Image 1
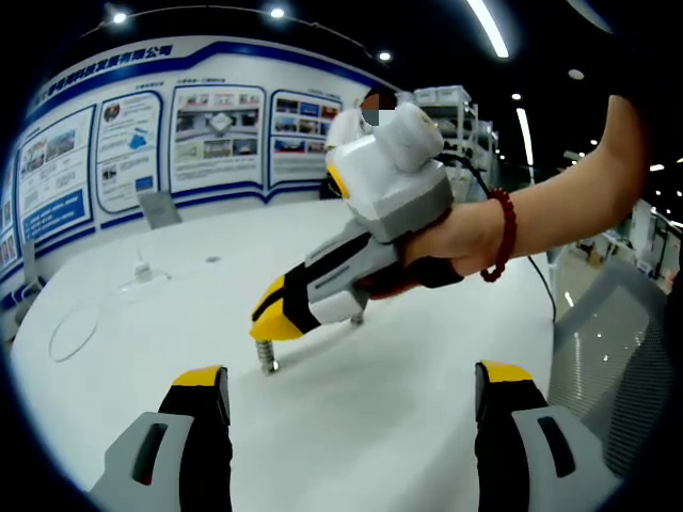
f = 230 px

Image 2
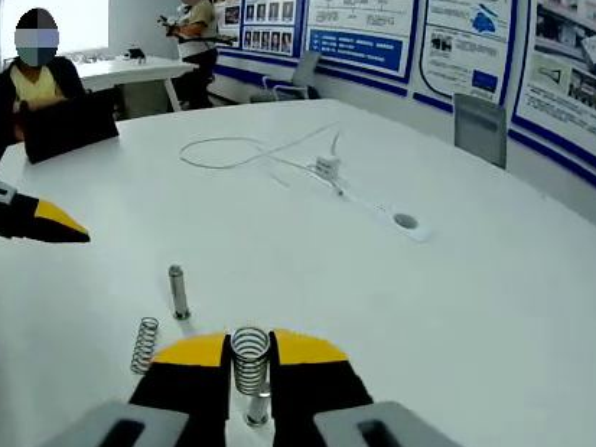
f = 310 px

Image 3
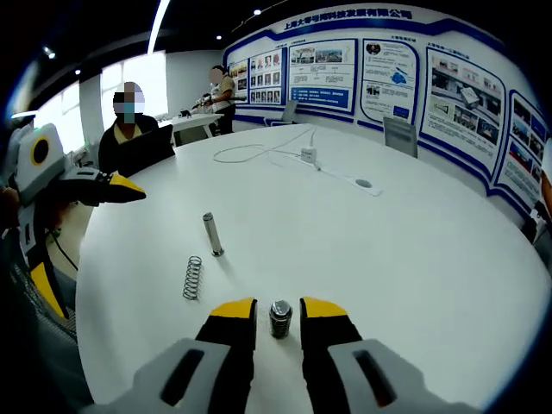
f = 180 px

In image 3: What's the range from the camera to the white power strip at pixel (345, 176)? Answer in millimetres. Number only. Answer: 414
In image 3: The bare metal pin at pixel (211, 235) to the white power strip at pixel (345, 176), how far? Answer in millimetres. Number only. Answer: 343
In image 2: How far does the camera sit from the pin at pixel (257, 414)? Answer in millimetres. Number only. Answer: 172
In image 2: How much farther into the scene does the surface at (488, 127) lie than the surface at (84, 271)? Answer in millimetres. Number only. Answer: 967
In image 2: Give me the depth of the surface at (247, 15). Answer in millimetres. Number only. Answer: 3137
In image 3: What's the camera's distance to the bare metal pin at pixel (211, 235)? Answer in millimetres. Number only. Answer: 194
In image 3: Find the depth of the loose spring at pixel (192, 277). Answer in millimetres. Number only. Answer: 181
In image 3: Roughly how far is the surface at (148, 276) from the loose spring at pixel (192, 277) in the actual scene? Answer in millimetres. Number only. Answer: 66
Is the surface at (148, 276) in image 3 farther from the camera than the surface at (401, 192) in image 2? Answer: no
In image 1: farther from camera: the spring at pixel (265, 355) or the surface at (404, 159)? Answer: spring at pixel (265, 355)
